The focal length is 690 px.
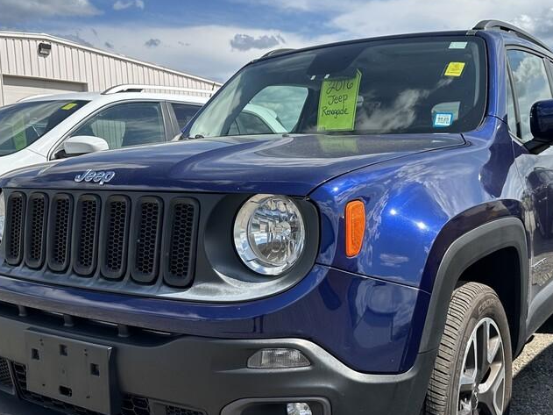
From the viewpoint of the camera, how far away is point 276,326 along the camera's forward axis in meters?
1.85

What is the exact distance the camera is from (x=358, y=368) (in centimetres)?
190

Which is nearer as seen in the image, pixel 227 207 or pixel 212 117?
pixel 227 207

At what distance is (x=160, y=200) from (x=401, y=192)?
733 millimetres

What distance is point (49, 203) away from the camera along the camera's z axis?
2.46 metres

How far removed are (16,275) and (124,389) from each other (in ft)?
2.37

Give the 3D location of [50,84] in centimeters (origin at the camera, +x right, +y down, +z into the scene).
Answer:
(-608, -329, 1868)

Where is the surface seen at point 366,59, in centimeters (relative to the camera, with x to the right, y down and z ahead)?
(45, -73, 343)

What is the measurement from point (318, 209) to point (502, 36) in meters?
2.00

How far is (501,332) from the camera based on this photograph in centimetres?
262

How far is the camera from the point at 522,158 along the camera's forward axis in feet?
9.85

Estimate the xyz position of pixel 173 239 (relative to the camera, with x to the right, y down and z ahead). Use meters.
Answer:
(-0.31, 0.10, 2.08)

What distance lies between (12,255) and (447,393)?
1639mm

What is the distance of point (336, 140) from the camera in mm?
2760

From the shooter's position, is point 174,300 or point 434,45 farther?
point 434,45

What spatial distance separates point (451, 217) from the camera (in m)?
2.21

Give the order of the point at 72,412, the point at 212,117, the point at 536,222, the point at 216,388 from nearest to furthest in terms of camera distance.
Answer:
the point at 216,388, the point at 72,412, the point at 536,222, the point at 212,117

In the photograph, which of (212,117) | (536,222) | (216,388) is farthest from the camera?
(212,117)

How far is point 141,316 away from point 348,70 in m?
1.89

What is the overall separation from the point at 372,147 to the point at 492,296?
2.28 ft

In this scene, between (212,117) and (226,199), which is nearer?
(226,199)

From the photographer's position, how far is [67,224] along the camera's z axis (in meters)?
2.39

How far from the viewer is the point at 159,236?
6.88ft
